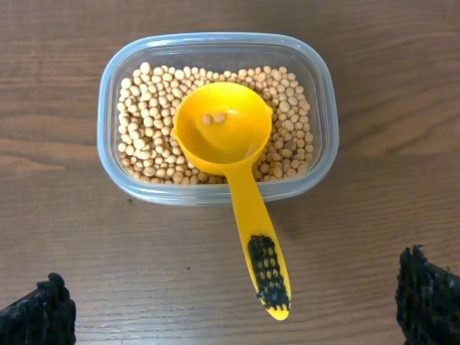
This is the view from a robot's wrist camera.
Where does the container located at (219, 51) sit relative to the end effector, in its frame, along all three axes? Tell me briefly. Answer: That's 0.3 cm left, 5.7 cm up and 18.6 cm forward.
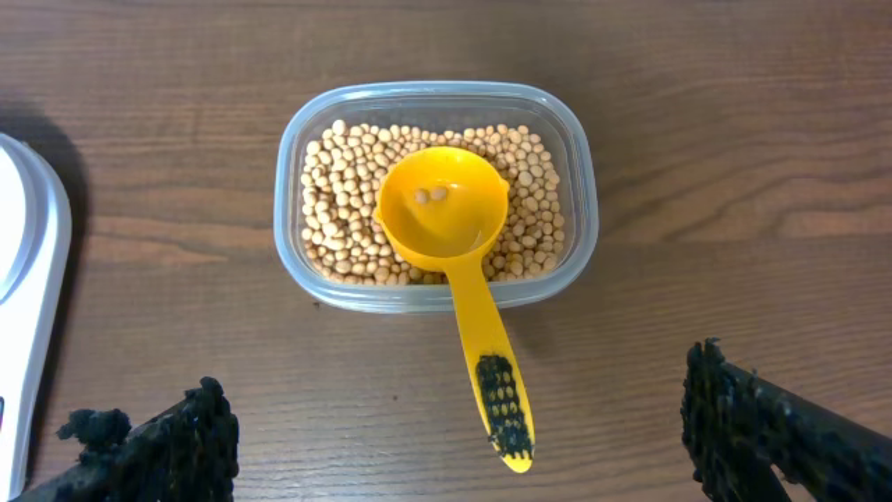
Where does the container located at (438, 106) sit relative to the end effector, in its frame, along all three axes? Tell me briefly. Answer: That's 0.3 cm left, 3.9 cm up and 18.8 cm forward.
